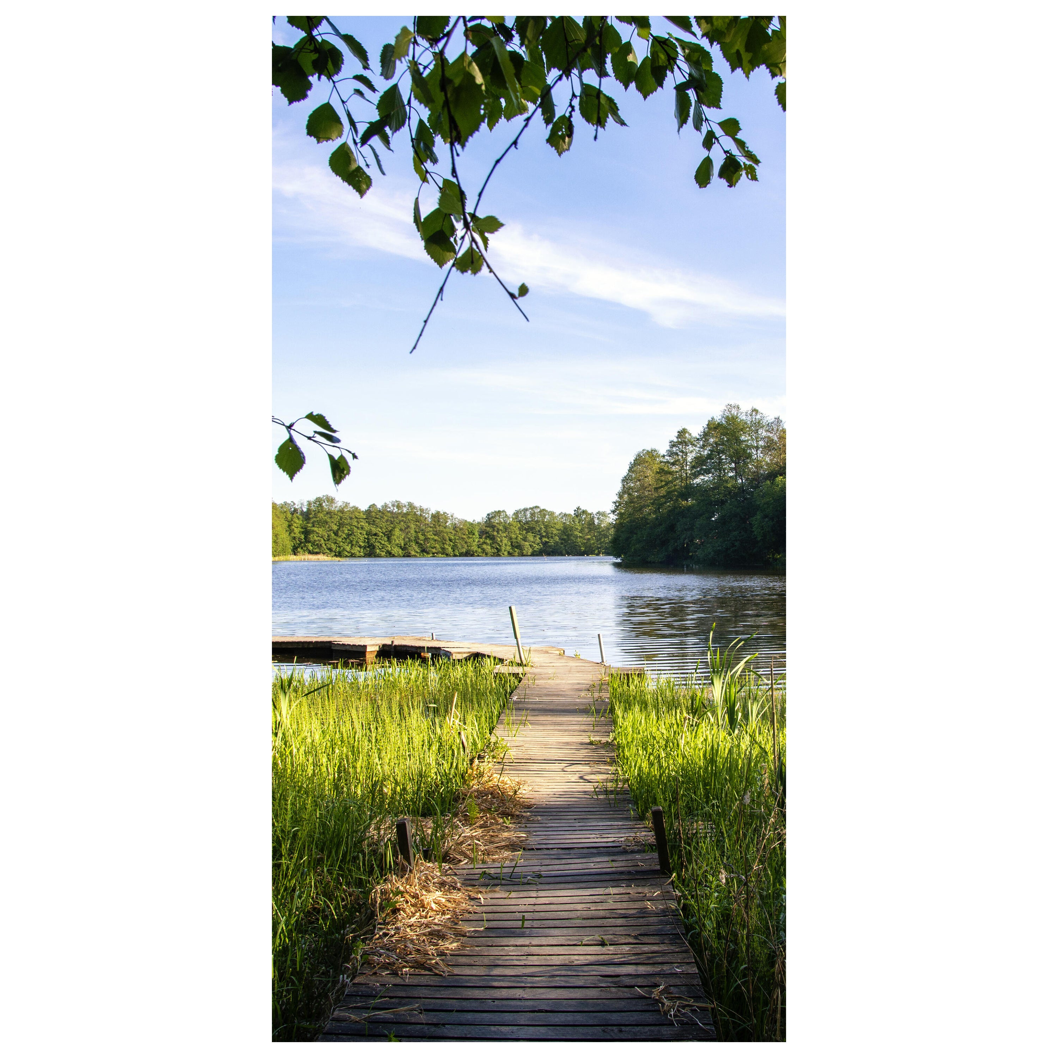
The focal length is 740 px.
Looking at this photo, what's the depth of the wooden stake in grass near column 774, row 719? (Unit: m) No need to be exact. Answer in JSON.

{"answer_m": 4.8}

